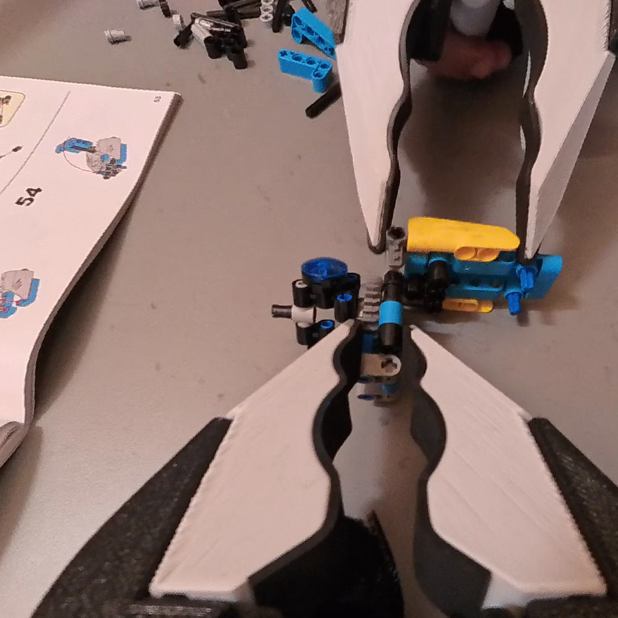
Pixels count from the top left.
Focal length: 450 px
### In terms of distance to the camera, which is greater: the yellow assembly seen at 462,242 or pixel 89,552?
The yellow assembly seen at 462,242, it's more distant.

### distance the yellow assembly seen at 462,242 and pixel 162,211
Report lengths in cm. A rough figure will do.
About 15 cm apart.

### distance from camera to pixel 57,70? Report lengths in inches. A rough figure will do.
The camera is 12 in from pixel 57,70.

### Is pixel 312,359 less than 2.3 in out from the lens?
Nope.

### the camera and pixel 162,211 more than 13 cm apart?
Yep.

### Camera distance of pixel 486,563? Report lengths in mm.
Pixel 486,563 sits about 58 mm away.

